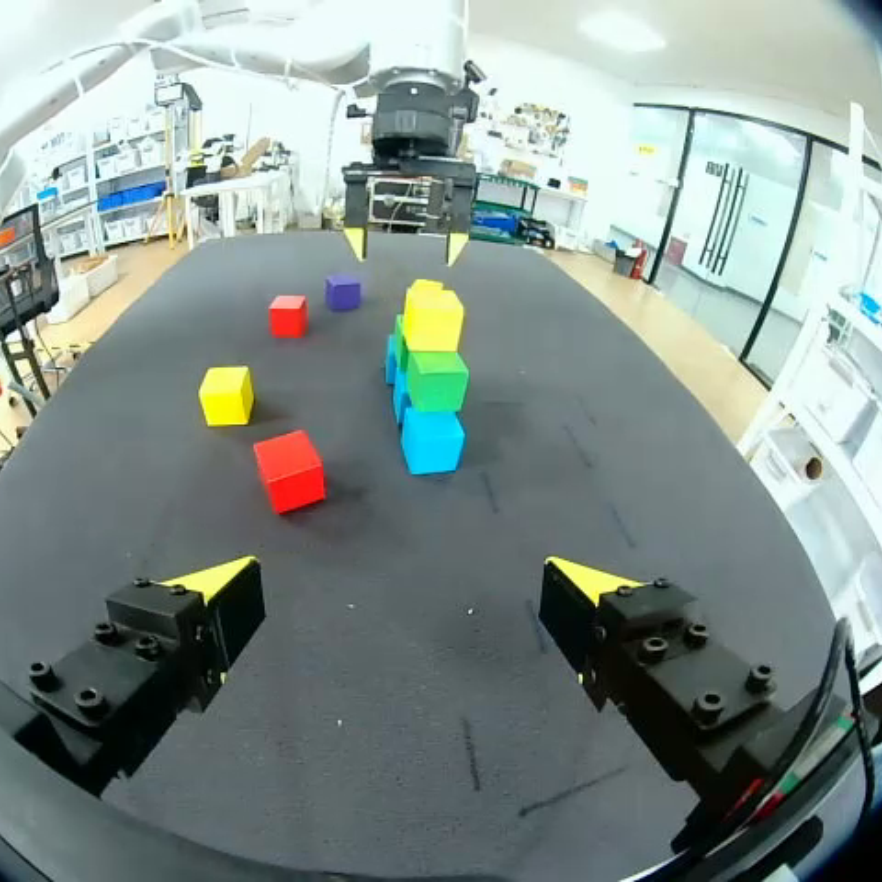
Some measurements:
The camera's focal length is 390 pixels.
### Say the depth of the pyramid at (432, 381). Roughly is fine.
22 centimetres.

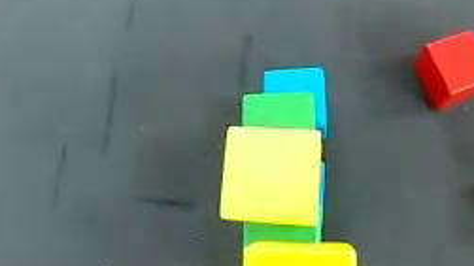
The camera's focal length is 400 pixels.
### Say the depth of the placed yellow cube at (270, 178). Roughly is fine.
12 centimetres.

